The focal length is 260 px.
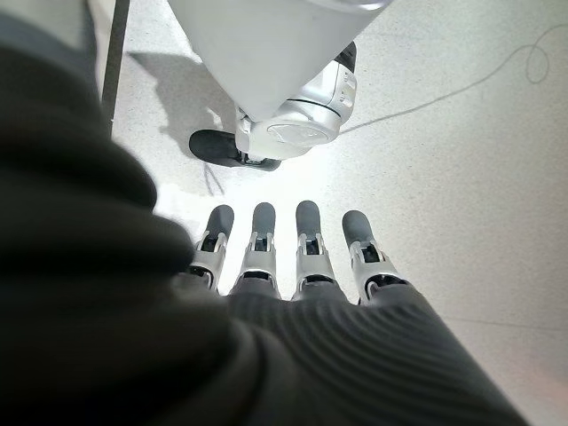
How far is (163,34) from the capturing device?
44.9cm

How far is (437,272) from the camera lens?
1.787 feet

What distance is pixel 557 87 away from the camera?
21.95 inches

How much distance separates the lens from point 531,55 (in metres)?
0.546

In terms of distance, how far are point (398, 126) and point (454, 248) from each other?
0.918 feet

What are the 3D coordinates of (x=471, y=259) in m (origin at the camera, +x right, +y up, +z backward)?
(0.441, -0.096, -0.551)

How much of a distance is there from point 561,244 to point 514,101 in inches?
13.28

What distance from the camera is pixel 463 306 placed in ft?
1.827

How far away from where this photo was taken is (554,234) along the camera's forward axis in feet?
1.865

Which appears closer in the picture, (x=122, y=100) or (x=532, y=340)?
(x=122, y=100)

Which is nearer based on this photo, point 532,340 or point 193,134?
point 193,134

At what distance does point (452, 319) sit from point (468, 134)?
0.386 metres

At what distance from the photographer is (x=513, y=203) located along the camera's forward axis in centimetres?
55.3

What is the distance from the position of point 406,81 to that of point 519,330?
1.980ft

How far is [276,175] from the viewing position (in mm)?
497

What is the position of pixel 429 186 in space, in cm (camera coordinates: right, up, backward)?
(33.7, 5.5, -53.1)

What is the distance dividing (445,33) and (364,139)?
27.5 cm

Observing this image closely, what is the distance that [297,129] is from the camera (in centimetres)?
25.6

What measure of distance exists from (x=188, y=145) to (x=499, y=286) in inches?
27.85

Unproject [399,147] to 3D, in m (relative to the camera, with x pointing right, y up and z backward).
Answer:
(0.272, 0.130, -0.520)
